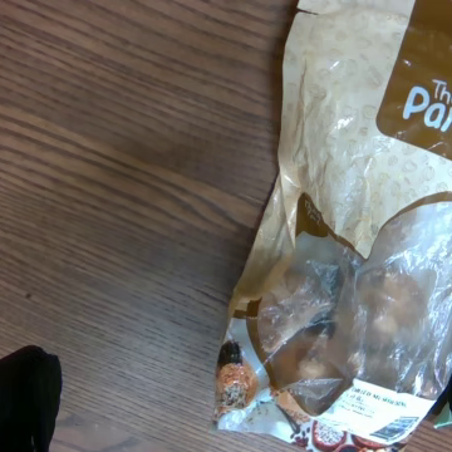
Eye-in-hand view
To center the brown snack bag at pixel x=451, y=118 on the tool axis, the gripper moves 8.0 cm right and 4.1 cm up.
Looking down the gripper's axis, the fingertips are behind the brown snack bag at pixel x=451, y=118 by 9.0 cm.
